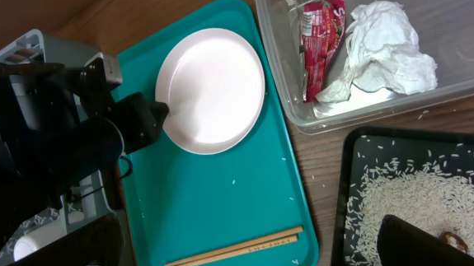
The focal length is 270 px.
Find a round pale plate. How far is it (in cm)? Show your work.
Pixel: (210, 83)
Edges: (209, 29), (209, 153)
Apparent size = 153 − 29 = 124 px
Actual size ≈ 18.7 cm
Depth = focal length × actual size ÷ apparent size = 270 × 18.7 ÷ 124 = 40.7 cm
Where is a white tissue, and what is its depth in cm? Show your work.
Pixel: (386, 64)
Edges: (368, 5), (377, 89)
Apparent size = √((377 − 368)² + (89 − 5)²) = 84 px
Actual size ≈ 9.4 cm
Depth = focal length × actual size ÷ apparent size = 270 × 9.4 ÷ 84 = 30.2 cm
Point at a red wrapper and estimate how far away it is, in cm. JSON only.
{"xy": [323, 12], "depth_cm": 33.0}
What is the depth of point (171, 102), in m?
0.44
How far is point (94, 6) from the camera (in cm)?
53.4
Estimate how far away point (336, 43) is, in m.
0.32
